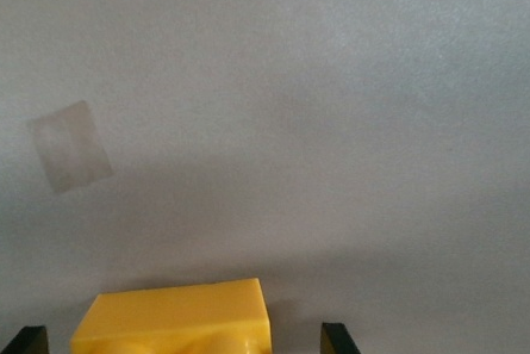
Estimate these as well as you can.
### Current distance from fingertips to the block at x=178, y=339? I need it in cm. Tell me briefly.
Roughly 2 centimeters.

